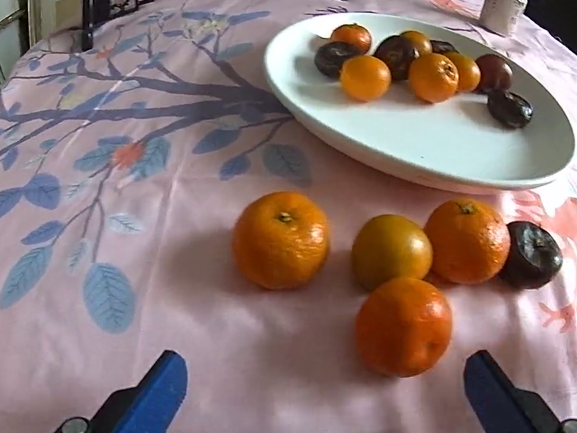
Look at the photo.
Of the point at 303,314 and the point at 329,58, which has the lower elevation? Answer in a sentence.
The point at 303,314 is lower.
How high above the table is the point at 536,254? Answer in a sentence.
It's 1.8 cm up.
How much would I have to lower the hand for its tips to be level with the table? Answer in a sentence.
I'd estimate 2.3 cm.
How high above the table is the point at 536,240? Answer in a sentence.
Its height is 1.8 cm.
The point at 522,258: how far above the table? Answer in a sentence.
Its height is 1.6 cm.
